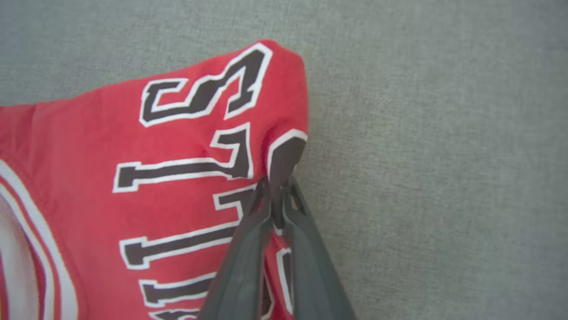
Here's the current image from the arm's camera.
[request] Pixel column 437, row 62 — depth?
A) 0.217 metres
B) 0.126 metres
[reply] B)
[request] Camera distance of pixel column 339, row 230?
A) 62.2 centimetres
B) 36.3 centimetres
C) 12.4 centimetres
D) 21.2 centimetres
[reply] C)
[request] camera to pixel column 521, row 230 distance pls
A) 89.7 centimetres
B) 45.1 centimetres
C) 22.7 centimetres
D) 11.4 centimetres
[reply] D)
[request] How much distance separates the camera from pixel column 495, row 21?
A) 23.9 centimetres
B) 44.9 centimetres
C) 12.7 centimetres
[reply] C)
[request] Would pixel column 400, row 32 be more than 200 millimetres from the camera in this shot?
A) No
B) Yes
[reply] A)
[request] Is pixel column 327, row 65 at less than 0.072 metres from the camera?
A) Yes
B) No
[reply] B)
